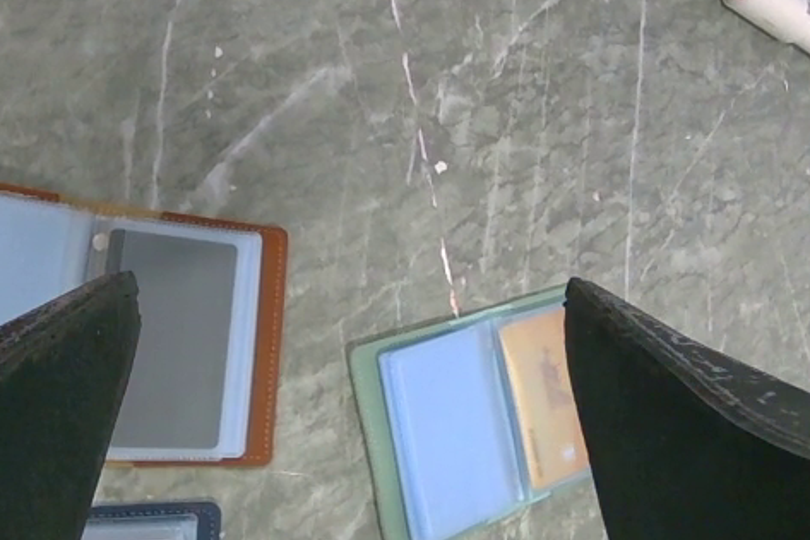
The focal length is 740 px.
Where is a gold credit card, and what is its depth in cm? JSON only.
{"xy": [533, 350], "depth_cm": 39.3}
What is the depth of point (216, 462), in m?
0.31
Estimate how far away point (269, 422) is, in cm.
32.4
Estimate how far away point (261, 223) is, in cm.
33.4
